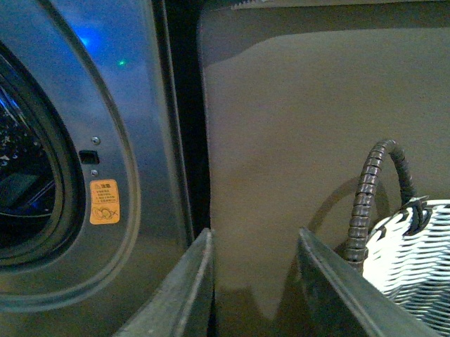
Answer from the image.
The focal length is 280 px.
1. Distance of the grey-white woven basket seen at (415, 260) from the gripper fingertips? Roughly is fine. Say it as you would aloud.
twenty-nine centimetres
